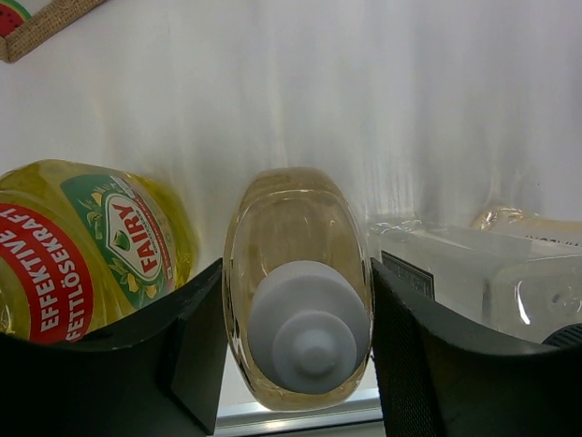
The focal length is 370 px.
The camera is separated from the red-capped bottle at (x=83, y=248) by 11.8 centimeters.
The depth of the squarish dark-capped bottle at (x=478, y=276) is 12.2 centimeters.
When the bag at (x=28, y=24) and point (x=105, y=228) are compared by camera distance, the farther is the bag at (x=28, y=24).
